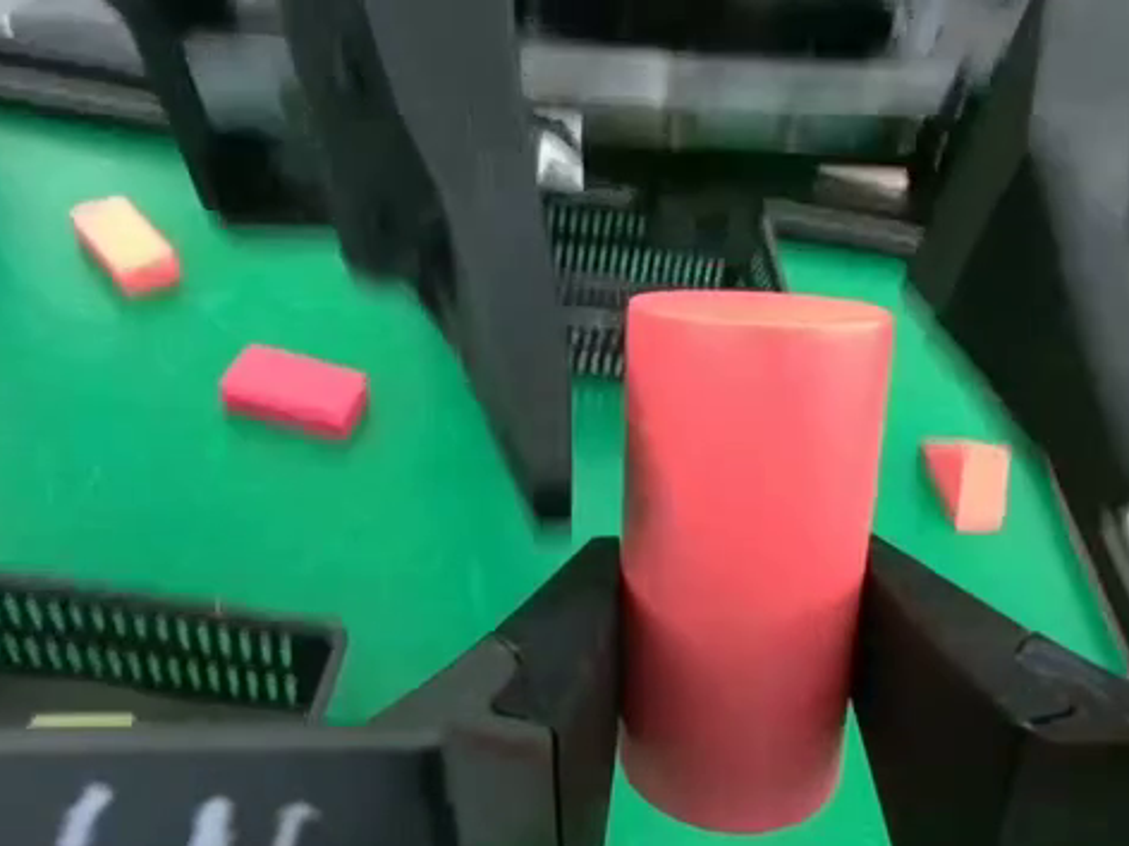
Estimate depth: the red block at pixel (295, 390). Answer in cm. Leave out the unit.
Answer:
37.0
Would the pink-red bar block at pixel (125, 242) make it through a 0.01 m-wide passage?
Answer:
No.
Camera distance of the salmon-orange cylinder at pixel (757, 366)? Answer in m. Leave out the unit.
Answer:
0.076
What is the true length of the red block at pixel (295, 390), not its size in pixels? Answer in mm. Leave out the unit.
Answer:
65
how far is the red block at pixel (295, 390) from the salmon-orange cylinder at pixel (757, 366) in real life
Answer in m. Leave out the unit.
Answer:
0.346
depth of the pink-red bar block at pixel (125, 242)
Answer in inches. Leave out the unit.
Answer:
16.3
